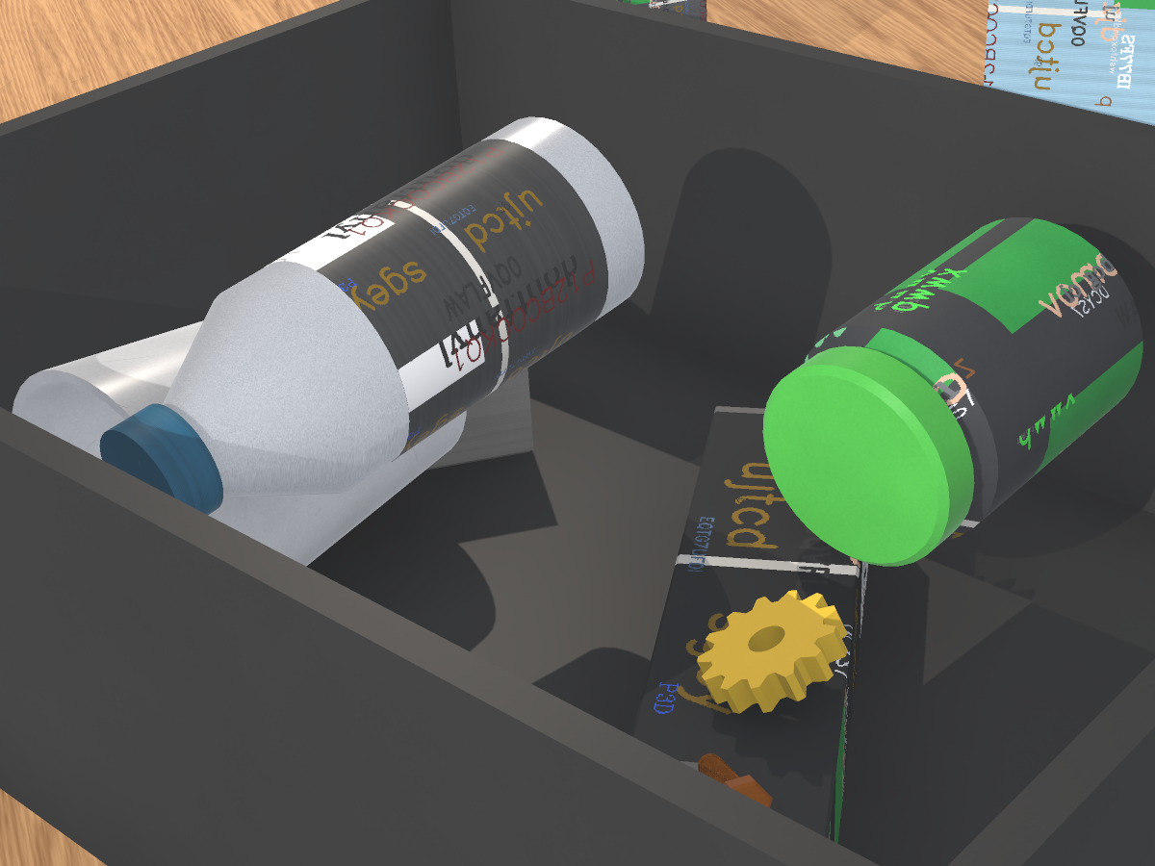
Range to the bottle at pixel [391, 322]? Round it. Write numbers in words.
Forty-eight centimetres
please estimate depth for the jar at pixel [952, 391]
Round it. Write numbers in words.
Forty-nine centimetres
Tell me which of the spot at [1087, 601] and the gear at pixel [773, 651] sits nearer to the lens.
The gear at pixel [773, 651]
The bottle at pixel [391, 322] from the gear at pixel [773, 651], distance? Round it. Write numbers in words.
Twelve centimetres
